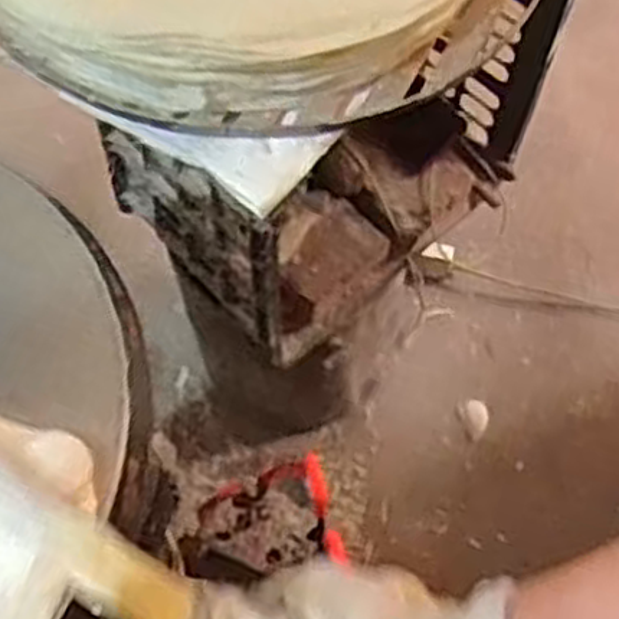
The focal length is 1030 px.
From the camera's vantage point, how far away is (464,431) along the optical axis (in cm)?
147.0

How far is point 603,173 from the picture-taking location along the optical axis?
1704mm

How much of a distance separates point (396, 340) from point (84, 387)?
1.018 m

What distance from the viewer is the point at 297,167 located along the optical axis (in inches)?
26.87

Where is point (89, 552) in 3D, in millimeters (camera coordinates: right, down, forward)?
(-97, 107, 476)

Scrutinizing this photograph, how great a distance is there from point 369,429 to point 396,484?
90 millimetres

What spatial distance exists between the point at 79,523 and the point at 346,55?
336 mm

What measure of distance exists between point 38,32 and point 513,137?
2.029 ft

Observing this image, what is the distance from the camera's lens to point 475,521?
138.5 centimetres

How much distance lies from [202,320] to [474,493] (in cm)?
43.2

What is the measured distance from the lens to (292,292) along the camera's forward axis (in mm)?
1060

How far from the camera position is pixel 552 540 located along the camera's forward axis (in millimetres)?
1381

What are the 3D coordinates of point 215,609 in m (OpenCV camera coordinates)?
(-0.038, 0.122, 0.438)

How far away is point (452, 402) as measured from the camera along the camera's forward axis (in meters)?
1.498

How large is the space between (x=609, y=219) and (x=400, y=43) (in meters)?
1.049

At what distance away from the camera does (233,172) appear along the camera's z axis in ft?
2.197

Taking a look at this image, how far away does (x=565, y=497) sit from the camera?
1.400 metres

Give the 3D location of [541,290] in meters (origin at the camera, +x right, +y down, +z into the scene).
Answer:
(0.356, -0.031, 1.571)
